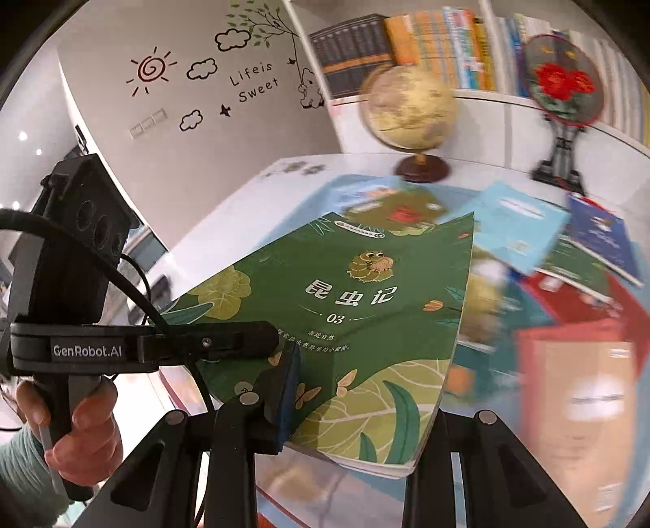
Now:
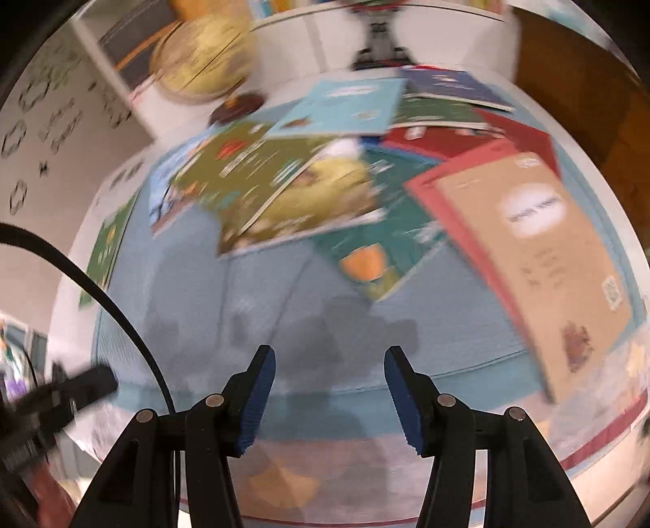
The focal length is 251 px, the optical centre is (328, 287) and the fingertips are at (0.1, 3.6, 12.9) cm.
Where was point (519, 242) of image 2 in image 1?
[564, 421]
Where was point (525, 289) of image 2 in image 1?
[547, 459]
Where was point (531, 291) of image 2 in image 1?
[550, 462]
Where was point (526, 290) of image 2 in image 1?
[547, 460]
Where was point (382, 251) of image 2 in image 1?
[474, 378]
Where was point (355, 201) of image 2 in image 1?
[477, 328]
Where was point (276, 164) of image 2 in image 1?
[434, 256]
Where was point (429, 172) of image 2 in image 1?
[541, 329]
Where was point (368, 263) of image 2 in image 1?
[459, 380]
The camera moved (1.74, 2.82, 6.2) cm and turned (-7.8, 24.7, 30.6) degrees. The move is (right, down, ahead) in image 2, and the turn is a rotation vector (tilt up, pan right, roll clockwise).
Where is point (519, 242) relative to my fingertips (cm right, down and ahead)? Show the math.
Same point in image 1: (564, 421)
Lens distortion: too large to triangulate
Depth by eye ≈ 16.8 cm
Right of the camera ≈ 16.5 cm
Down from the camera ≈ -4.0 cm
From the fingertips = (right, down, depth) - fingertips = (16.5, -4.0, 16.8) - (0.1, 3.6, 12.9) = (16.4, -7.6, 3.9) cm
Is that point where the fingertips would close? no
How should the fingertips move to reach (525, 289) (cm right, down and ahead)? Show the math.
Same point in image 1: (547, 459)
Lens distortion: too large to triangulate
Depth by eye ≈ 15.6 cm
Right of the camera ≈ 15.9 cm
Down from the camera ≈ 0.1 cm
From the fingertips = (right, down, depth) - fingertips = (15.9, 0.1, 15.6) - (0.1, 3.6, 12.9) = (15.8, -3.5, 2.7) cm
Is that point where the fingertips would close? no
